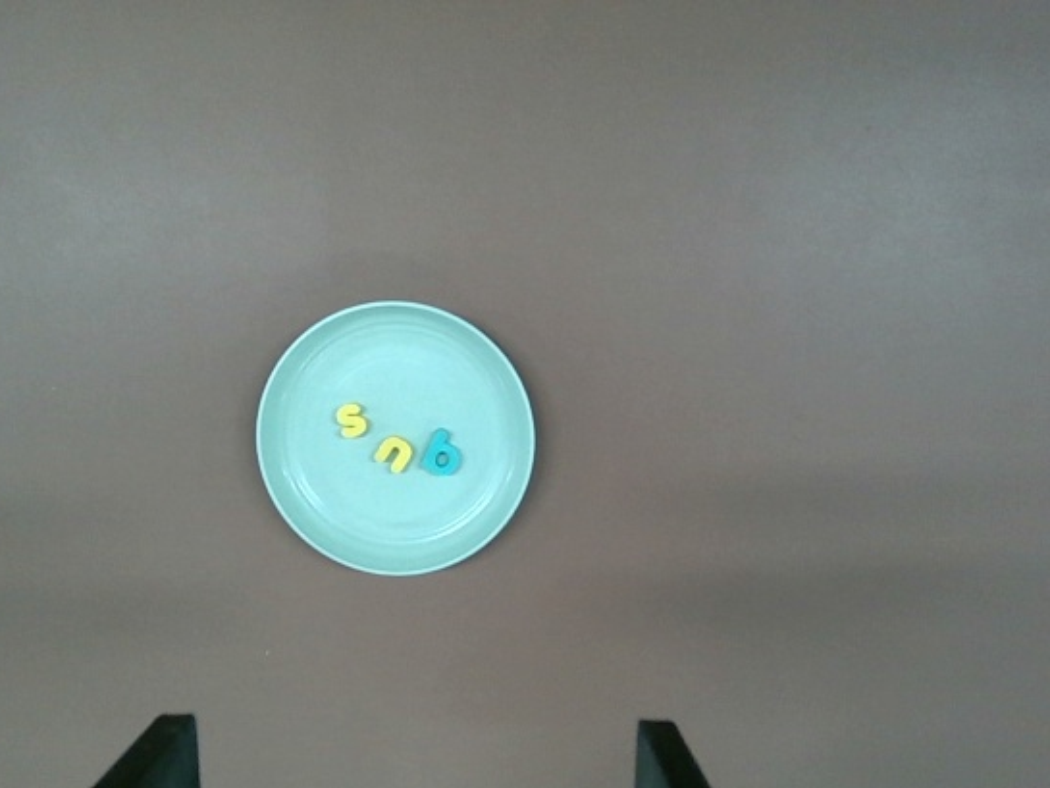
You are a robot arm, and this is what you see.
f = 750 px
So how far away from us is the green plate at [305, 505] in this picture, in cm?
Its depth is about 55.8cm.

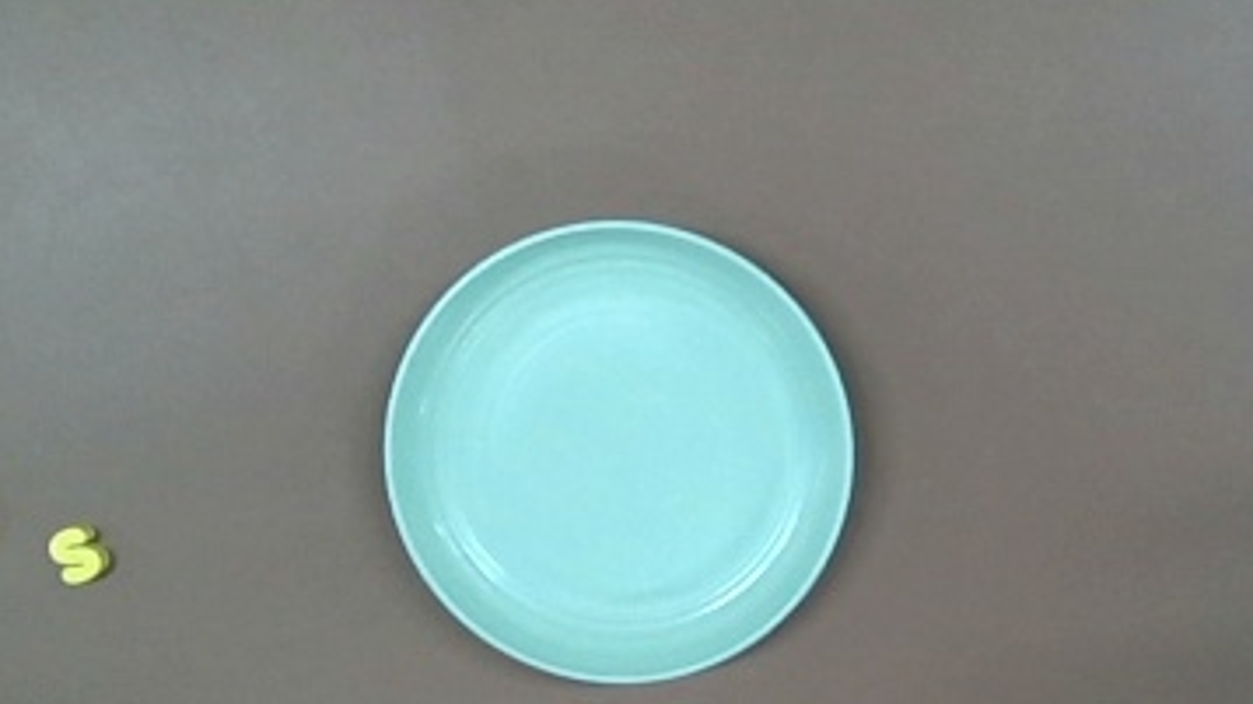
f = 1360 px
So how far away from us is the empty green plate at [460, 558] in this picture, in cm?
Its depth is about 59.5cm.

